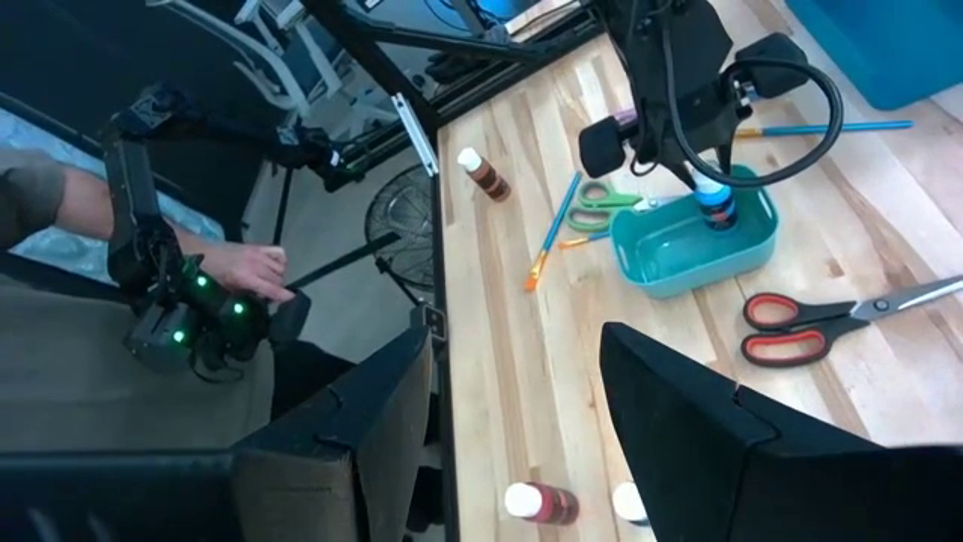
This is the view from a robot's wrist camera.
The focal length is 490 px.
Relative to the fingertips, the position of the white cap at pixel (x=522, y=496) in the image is lower.
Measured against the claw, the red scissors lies right.
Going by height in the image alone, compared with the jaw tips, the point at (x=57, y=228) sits higher.
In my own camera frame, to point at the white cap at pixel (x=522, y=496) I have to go down.
